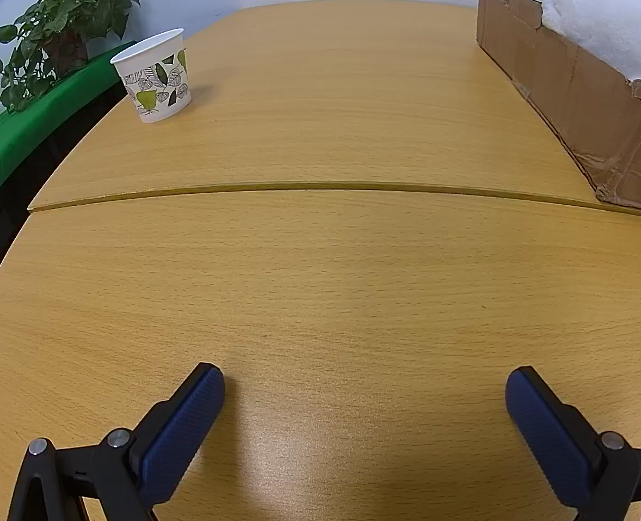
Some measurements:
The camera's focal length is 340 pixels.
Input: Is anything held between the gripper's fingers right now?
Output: No, the fingers are open and there is nothing between them.
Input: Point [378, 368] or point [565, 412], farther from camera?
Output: point [378, 368]
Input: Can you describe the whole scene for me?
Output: Two light wood tabletops sit edge to edge, with a paper cup with a leaf pattern on the far one and a cardboard box holding something white at the right. A leafy potted plant is in the upper left corner. Two dark gripper fingers with blue pads reach in from the bottom of the view.
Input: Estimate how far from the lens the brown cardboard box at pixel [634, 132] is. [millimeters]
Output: 107
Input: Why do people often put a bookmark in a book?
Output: They use a bookmark so they can easily find the page where they stopped reading.
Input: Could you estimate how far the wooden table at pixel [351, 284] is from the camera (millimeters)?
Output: 133
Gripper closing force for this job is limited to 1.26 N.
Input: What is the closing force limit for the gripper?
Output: The closing force limit is 1.26 N.
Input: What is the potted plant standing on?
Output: The potted plant is standing on a green surface.
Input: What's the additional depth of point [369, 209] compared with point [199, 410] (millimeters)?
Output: 67
